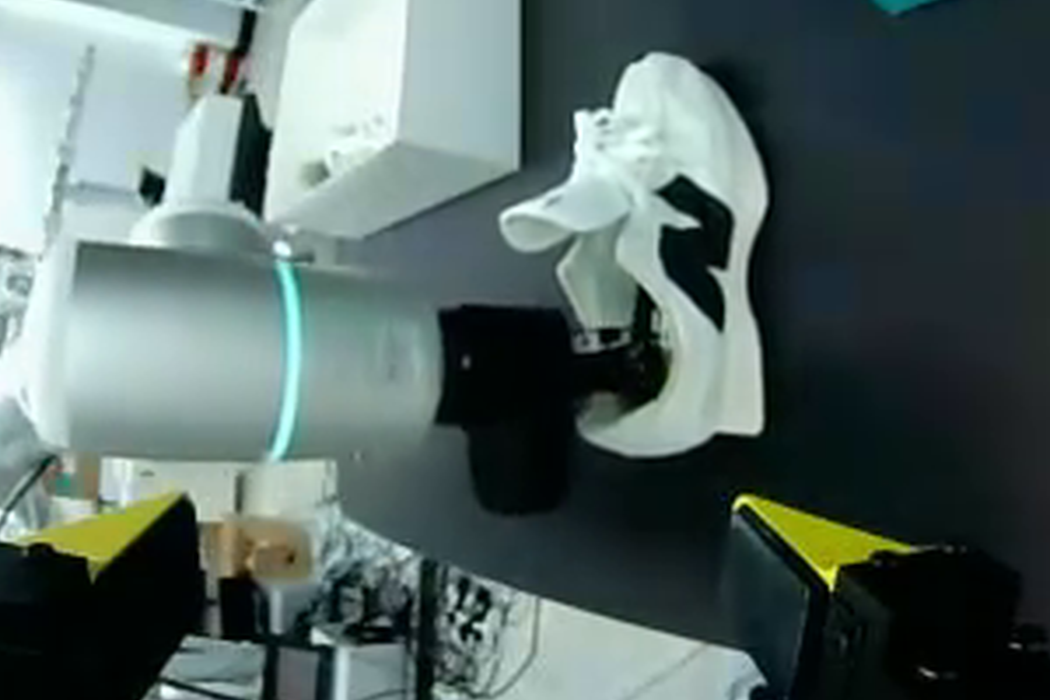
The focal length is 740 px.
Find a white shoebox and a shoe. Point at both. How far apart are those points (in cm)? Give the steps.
White shoebox: pixel (365, 36), depth ≈ 90.2 cm
Shoe: pixel (659, 208), depth ≈ 46.3 cm
Offset across the image ≈ 34.7 cm
Depth offset = 90.2 - 46.3 = 43.9 cm
Straight-line distance = √(offset across the image² + depth offset²) = √(34.7² + 43.9²) = 56.0 cm
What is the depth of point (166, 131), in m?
4.809
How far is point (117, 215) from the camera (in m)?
3.801
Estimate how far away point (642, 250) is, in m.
0.445
